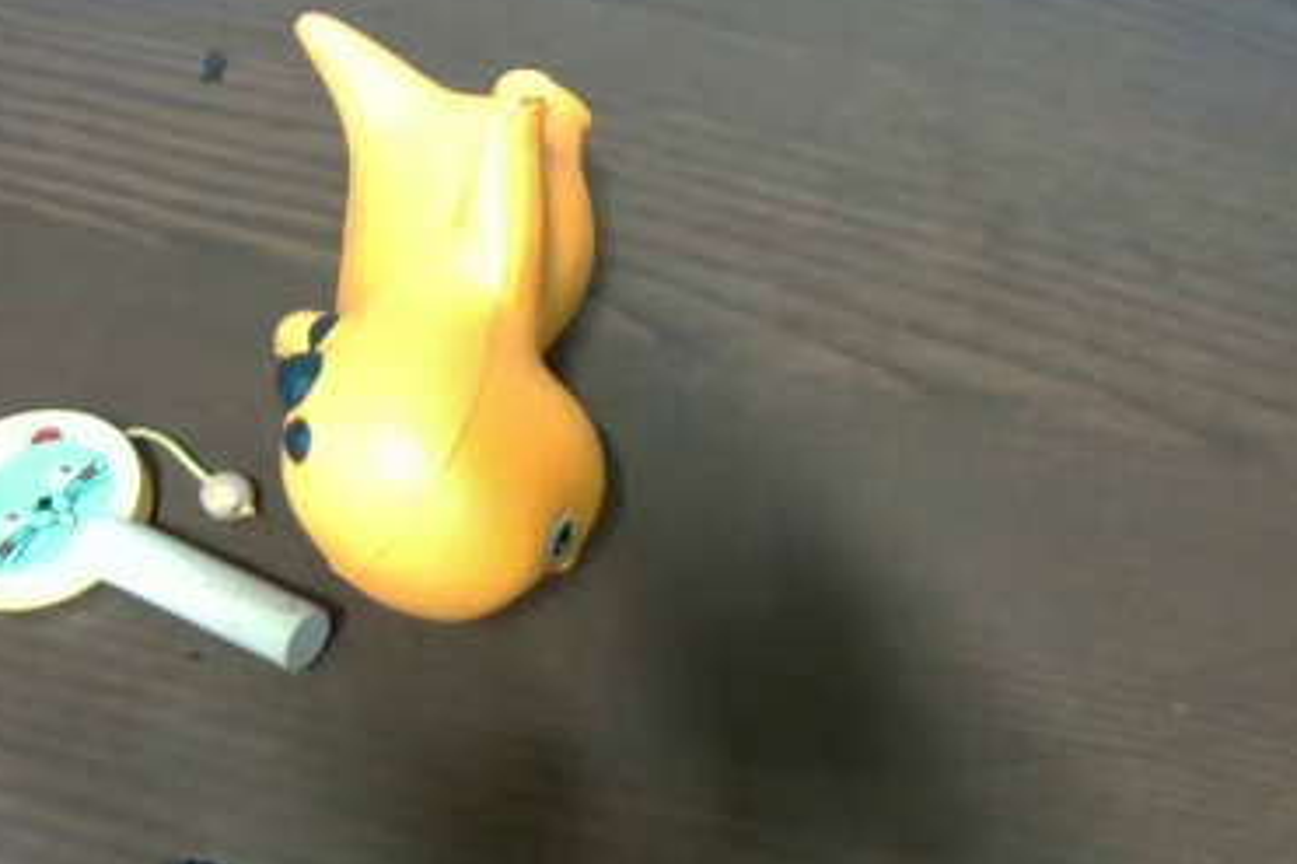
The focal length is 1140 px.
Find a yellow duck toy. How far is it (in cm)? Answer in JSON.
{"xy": [445, 449], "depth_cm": 22.1}
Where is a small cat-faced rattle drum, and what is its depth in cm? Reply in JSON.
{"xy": [33, 501], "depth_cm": 26.0}
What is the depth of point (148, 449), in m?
0.278
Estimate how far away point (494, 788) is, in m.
0.251
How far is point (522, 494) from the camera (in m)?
0.232
